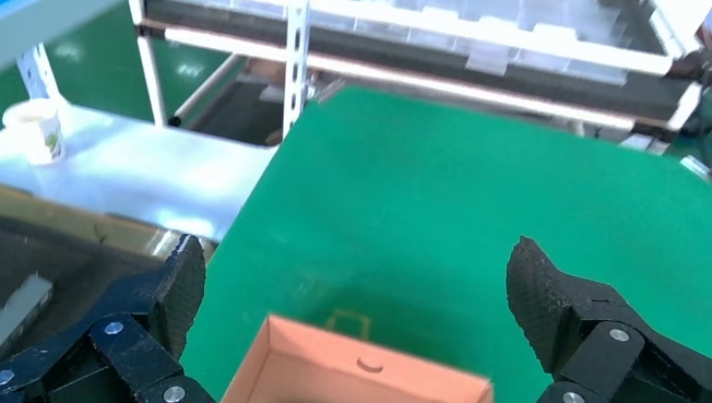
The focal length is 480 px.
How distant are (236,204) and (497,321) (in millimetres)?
409

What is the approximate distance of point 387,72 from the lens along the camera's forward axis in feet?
3.142

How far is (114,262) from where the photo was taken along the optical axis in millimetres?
545

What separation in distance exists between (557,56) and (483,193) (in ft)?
1.439

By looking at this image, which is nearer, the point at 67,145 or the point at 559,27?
the point at 67,145

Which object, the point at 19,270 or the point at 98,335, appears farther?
the point at 19,270

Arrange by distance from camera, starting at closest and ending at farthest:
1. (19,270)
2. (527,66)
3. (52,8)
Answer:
(52,8), (19,270), (527,66)

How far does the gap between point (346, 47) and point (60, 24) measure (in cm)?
79.3

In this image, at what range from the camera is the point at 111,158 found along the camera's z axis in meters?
0.743

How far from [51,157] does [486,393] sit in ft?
2.313

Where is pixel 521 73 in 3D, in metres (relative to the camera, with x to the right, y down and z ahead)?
(0.306, -0.237, 0.911)

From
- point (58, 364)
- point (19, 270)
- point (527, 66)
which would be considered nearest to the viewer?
point (58, 364)

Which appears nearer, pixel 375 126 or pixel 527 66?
pixel 375 126

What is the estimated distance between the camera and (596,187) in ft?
2.124

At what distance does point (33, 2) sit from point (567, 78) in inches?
35.07

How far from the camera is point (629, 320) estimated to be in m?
0.116

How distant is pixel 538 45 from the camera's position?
2.816ft

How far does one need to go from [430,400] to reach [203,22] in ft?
2.898

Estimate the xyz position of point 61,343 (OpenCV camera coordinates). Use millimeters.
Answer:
(-65, 31, 99)

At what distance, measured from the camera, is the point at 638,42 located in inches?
38.59

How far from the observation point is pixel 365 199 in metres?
0.571

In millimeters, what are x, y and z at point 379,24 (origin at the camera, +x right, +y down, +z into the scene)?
(46, -354, 976)

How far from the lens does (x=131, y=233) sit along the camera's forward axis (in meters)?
0.576
